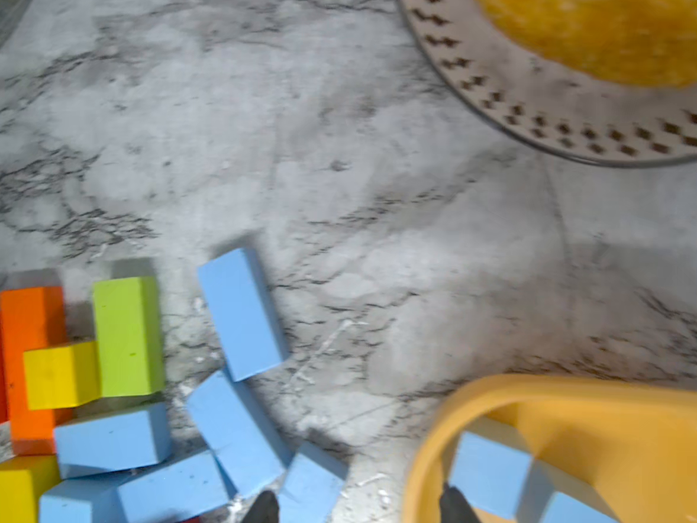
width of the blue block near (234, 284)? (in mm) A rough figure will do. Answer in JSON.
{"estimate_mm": 32}
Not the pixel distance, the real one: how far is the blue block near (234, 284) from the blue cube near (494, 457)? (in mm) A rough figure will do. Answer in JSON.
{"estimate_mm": 147}
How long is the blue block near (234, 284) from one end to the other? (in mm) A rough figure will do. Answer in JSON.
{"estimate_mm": 60}
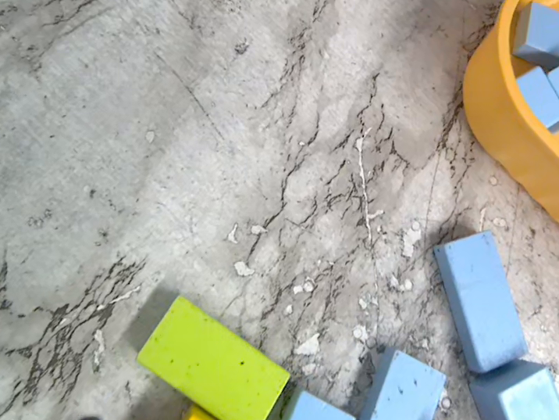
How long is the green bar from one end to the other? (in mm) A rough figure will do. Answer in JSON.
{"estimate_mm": 58}
